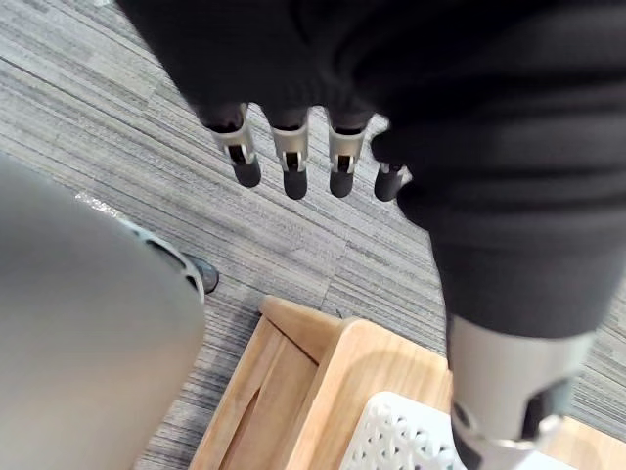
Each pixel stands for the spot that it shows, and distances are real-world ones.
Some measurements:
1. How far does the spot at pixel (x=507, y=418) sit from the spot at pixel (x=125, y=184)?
25 inches
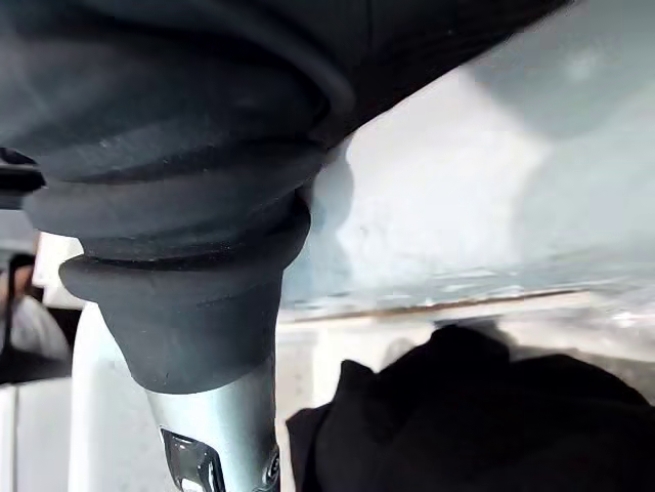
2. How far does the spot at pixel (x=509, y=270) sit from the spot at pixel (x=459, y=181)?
1 inch
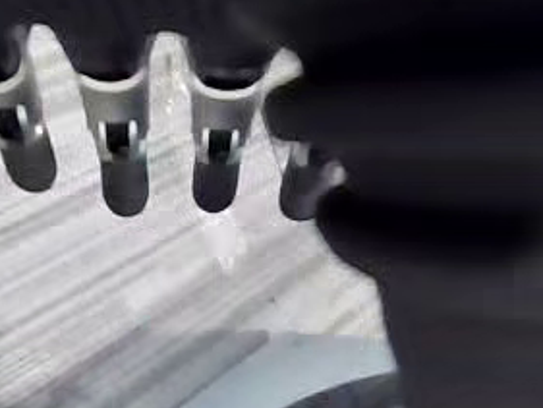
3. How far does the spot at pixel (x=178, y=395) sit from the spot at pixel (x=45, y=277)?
10 inches
